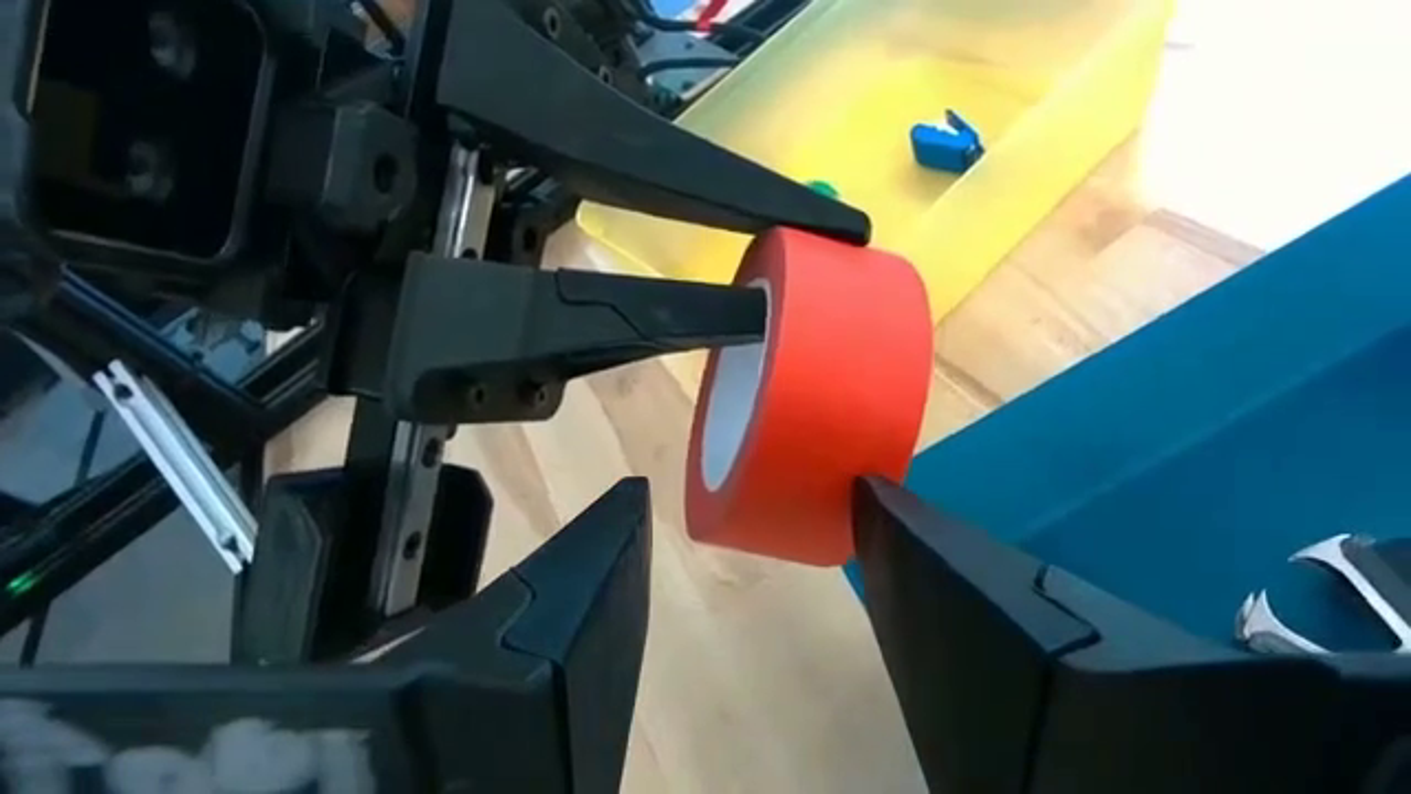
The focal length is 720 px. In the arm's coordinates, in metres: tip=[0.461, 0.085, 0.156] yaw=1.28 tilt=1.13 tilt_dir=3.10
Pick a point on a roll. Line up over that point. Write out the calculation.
Roll: pixel (810, 402)
Where the gripper would land: (780, 524)
Offset right in the image ≈ 0.010 m
Offset up in the image ≈ 0.011 m
Image right, in the arm's axes = (cos(yaw), sin(yaw)) = (cos(1.28), sin(1.28)) = (0.287, 0.958)
Image up, in the arm's axes = (-sin(yaw), cos(yaw)) = (-0.958, 0.287)
Move = offset right * image right + offset up * image up = 0.010 * (0.287, 0.958) + 0.011 * (-0.958, 0.287) = (-0.008, 0.013) m
Goal = tip + move = (0.461, 0.085) + (-0.008, 0.013) = (0.453, 0.098) m
Distance to move = sqrt((-0.008)^2 + 0.013^2) = 0.015 m
Lined up before the move (within 0.02 m)? 0.015 < 0.02, so yes
